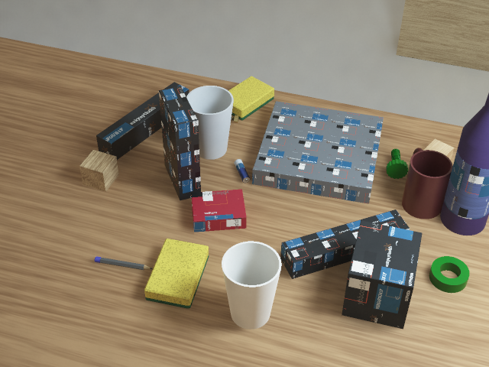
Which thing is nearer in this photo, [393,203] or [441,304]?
[441,304]

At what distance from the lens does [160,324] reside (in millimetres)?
1164

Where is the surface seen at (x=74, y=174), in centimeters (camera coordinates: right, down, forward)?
(-30.5, -1.6, 139.9)

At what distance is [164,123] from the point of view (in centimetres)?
131.9

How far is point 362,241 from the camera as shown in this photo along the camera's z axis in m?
1.154

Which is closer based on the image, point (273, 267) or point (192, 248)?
point (273, 267)

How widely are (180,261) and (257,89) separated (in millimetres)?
462

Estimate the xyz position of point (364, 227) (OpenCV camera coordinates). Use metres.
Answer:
(0.180, 0.066, 1.176)

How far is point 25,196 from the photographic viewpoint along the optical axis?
1.357 m

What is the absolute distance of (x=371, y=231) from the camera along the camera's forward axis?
3.839ft

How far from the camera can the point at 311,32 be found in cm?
324.7

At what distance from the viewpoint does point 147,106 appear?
4.820 ft

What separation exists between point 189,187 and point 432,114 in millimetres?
1729

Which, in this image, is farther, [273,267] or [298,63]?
[298,63]

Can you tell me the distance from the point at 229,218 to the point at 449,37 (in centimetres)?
200.1

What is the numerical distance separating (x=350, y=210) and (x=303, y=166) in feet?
0.368

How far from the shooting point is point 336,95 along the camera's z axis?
293.4cm

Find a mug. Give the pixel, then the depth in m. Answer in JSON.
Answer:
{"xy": [424, 188], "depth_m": 1.280}
